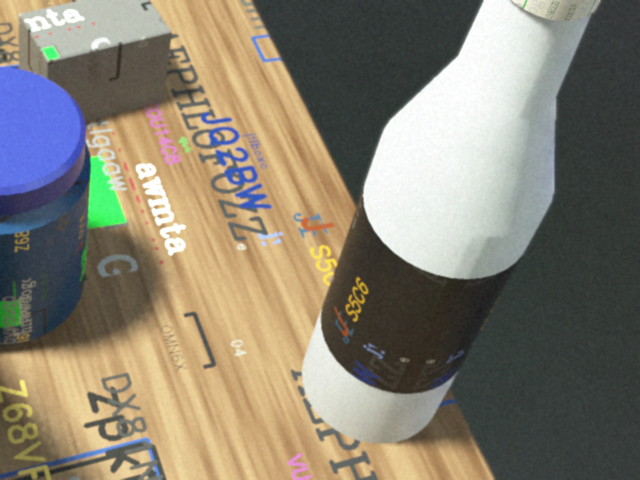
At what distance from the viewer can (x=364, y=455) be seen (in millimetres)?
459

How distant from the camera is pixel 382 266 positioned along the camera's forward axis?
1.263 feet

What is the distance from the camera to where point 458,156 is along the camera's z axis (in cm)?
34.5

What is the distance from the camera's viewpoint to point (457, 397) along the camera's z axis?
122.6 cm

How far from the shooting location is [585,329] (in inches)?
51.97

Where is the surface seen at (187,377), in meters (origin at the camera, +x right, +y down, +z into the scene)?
(-0.054, 0.056, 0.465)

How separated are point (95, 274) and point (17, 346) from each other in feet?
0.157

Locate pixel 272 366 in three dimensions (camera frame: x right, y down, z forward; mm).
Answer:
(-20, 53, 476)

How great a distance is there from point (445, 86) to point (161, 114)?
0.237m

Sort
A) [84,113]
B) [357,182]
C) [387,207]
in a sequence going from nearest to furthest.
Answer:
[387,207]
[84,113]
[357,182]

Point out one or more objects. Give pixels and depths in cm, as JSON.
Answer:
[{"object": "box", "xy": [99, 53], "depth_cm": 50.8}]

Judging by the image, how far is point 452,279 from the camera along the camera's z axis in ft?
1.232

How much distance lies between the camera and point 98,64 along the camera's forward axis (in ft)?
1.684

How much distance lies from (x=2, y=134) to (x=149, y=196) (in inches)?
5.03

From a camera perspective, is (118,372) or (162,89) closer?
(118,372)

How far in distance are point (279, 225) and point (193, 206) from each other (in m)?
0.040

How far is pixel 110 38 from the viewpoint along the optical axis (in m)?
0.511

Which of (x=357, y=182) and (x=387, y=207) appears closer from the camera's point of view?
(x=387, y=207)
